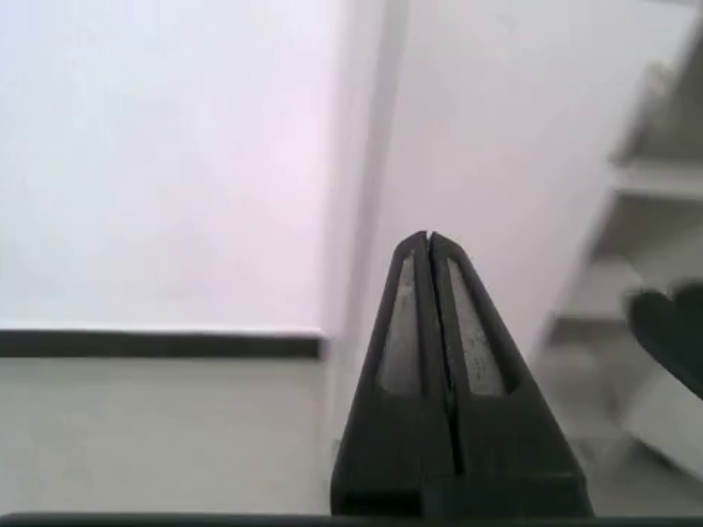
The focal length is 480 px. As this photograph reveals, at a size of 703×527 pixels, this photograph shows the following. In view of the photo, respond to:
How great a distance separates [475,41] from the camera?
30.8 centimetres

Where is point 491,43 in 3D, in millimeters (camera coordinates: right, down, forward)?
(93, -147, 310)

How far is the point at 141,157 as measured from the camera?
0.534 m

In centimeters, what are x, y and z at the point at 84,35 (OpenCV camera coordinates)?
(-25.2, -21.6, 47.0)

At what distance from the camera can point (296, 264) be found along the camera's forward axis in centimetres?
63.7

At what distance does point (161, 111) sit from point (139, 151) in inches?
2.01

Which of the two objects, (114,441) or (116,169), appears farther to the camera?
(114,441)

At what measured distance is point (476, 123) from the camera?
0.338 metres

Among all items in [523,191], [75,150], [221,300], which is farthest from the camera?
[221,300]

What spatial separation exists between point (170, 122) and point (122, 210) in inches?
4.71

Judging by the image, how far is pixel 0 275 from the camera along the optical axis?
58.0 centimetres

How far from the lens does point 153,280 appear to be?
0.613 m

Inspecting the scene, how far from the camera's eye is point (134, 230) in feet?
1.887

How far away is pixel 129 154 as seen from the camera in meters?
0.531

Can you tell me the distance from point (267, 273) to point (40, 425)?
1.361 feet

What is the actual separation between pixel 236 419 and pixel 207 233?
0.999 ft

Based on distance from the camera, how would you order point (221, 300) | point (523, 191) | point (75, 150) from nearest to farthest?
1. point (523, 191)
2. point (75, 150)
3. point (221, 300)

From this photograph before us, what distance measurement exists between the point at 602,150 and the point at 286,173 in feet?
1.117

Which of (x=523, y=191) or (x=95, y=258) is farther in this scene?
(x=95, y=258)

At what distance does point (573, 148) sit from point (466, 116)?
0.322ft

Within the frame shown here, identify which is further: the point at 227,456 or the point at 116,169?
the point at 227,456

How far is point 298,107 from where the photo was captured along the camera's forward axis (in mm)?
529

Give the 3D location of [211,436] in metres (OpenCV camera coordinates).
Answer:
(-0.207, 0.258, 0.719)
